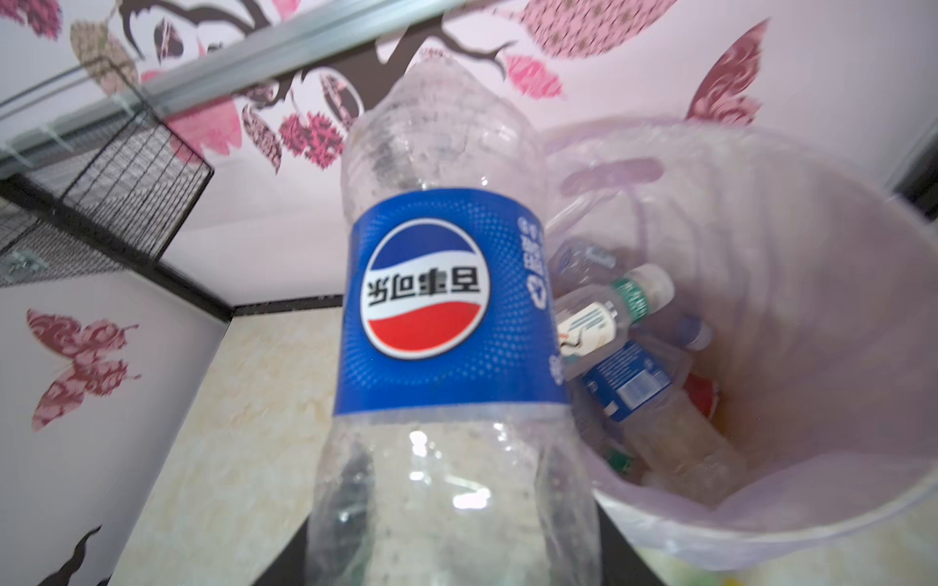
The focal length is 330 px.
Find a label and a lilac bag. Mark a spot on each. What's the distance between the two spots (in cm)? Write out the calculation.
Label: pixel (627, 379), depth: about 28.8 cm
Lilac bag: pixel (799, 257), depth: about 24.1 cm
Offset in the image plane: about 14.1 cm
Depth offset = 28.8 - 24.1 = 4.7 cm
Distance = sqrt(offset in the image plane^2 + depth offset^2) = sqrt(14.1^2 + 4.7^2) = 14.9 cm
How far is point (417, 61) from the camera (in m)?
0.350
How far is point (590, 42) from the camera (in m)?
0.326
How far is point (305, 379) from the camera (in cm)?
61.1
